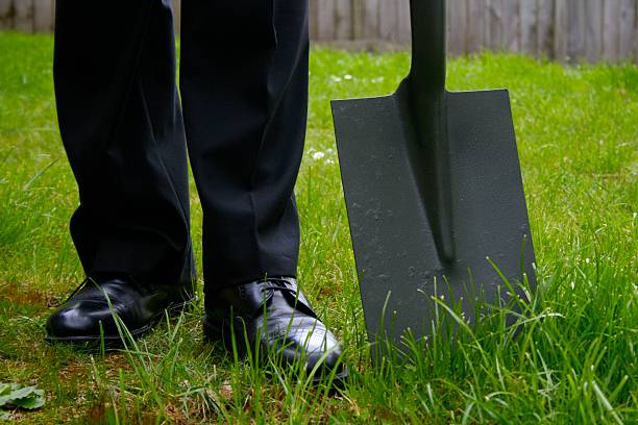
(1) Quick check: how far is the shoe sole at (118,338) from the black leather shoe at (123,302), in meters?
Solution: 0.05
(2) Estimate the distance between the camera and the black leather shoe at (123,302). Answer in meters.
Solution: 1.63
